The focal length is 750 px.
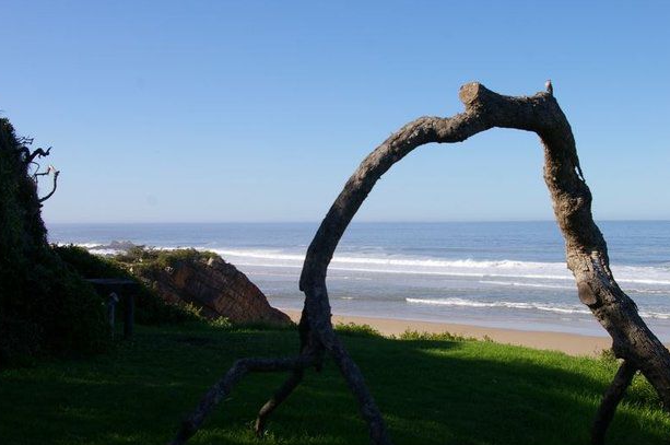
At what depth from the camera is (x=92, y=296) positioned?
39.5 ft

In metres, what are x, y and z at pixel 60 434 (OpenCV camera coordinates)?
(-2.54, 1.96, 7.02)

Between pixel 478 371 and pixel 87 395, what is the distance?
242 inches

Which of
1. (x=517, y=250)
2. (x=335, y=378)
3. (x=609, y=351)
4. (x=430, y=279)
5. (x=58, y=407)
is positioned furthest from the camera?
(x=517, y=250)

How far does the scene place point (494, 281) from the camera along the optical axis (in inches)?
1749

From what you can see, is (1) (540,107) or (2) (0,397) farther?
(2) (0,397)

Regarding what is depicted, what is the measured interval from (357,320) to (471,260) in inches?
1375

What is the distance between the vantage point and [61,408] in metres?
7.91

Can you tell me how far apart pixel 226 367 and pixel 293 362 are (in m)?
5.73

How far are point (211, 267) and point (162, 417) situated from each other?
1499 centimetres

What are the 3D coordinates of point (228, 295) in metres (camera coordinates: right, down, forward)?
(-3.15, 2.18, 22.43)

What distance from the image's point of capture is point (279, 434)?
7.34 meters

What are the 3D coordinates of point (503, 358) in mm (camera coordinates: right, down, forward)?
(3014, 2426, 13393)

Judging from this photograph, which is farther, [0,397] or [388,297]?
[388,297]

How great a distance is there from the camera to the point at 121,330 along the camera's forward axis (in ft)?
51.4

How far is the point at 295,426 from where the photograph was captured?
763cm

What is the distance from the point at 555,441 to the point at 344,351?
3.58 metres

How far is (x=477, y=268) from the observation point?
53.7 m

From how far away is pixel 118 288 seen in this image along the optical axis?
45.8ft

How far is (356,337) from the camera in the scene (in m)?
17.8

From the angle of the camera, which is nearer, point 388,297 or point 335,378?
point 335,378

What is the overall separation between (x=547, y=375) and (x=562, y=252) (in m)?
59.2

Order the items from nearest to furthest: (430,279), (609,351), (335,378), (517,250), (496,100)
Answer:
(496,100) → (335,378) → (609,351) → (430,279) → (517,250)
